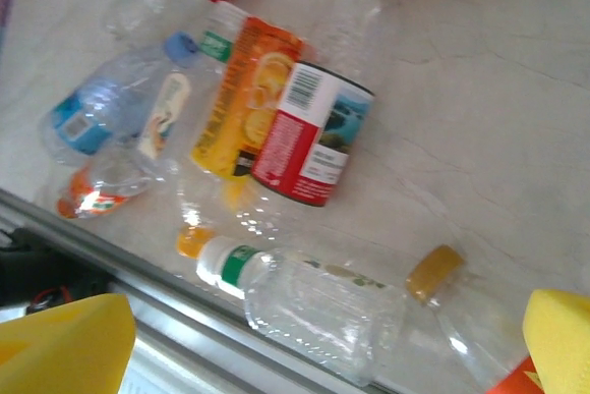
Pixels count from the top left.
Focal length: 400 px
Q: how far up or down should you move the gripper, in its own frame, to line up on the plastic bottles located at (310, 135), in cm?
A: 3.1 down
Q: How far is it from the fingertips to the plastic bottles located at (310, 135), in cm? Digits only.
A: 18.6
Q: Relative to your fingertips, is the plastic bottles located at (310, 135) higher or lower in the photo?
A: higher
